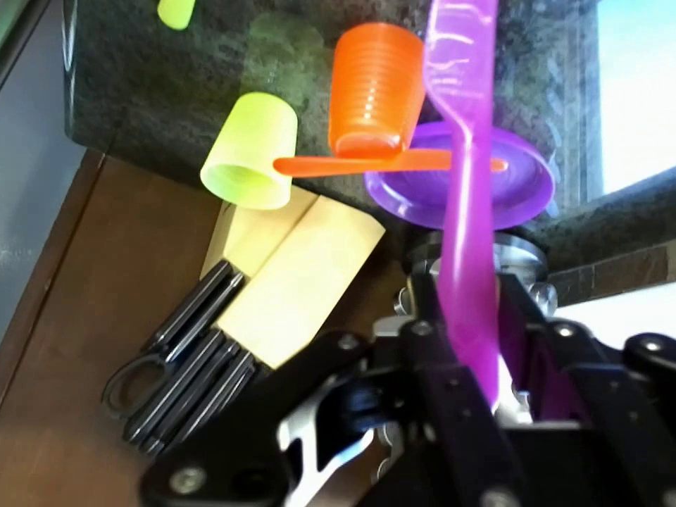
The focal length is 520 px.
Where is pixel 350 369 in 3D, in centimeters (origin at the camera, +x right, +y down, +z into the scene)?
(0.3, 2.5, 11.2)

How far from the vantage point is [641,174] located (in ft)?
1.54

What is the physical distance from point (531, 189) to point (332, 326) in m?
0.30

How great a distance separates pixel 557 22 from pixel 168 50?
0.30 meters

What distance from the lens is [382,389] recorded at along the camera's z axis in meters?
0.12

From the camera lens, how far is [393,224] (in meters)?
0.64

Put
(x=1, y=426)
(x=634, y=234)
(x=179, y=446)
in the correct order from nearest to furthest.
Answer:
(x=179, y=446), (x=1, y=426), (x=634, y=234)

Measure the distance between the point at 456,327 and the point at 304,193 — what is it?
18.35 inches

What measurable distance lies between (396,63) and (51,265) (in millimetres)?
430

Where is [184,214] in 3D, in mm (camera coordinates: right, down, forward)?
(-189, -48, 652)

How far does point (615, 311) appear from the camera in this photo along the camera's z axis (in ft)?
1.99

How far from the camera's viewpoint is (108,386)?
1.791 feet

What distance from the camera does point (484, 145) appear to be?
162mm

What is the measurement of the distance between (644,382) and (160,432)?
19.01 inches

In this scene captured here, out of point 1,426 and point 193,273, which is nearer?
point 1,426

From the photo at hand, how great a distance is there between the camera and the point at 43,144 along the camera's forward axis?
25.46 inches

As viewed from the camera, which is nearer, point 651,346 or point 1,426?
point 651,346

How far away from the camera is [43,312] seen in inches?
21.95

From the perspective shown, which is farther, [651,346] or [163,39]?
[163,39]

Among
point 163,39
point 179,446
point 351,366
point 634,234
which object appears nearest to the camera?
point 179,446

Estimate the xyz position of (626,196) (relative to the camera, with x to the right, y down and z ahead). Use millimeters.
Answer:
(292, -58, 507)

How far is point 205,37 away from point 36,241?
0.34 metres

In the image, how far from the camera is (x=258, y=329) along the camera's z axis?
53.4cm
